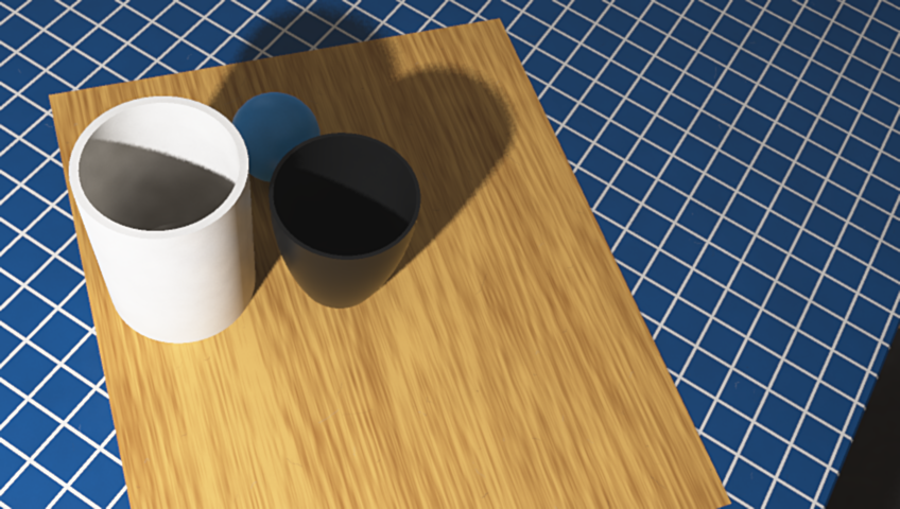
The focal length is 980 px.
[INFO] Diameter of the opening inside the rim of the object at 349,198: 7.8 centimetres
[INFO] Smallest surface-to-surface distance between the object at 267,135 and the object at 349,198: 2.8 centimetres
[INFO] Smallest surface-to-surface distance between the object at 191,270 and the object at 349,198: 1.0 centimetres
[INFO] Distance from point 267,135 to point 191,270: 12.2 centimetres
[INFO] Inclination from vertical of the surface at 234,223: 0 deg
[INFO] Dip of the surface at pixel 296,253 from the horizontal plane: 87 deg
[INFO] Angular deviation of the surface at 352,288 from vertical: 9 deg
